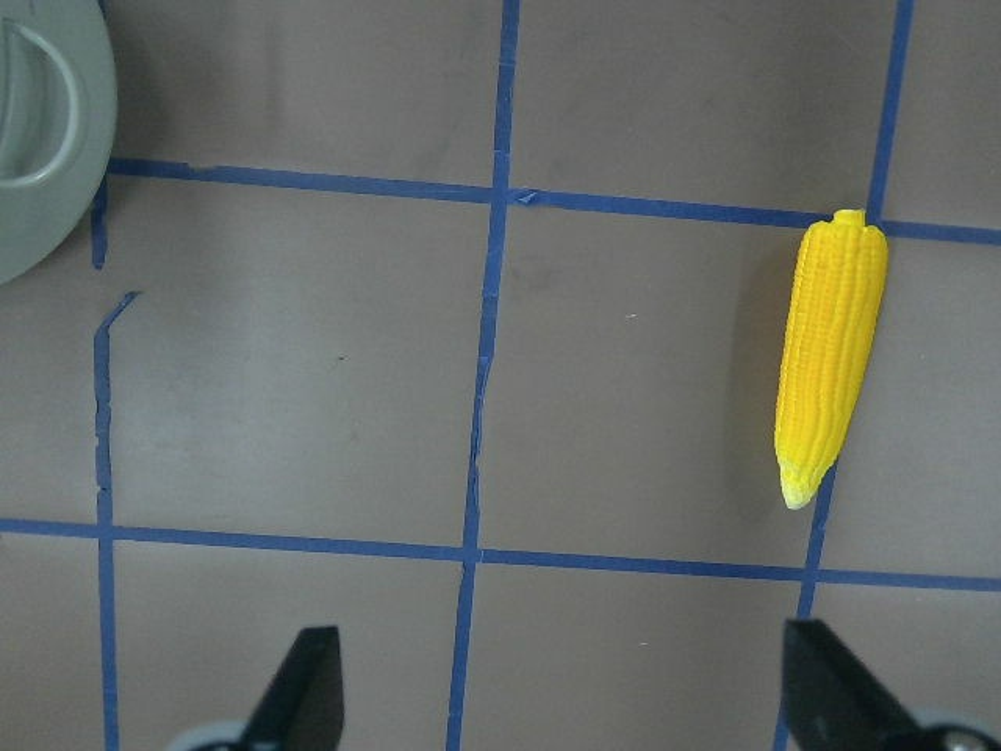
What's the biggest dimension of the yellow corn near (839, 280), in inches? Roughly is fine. I make the yellow corn near (839, 280) about 7 inches.
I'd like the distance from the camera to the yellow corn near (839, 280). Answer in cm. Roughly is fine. Roughly 42 centimetres.
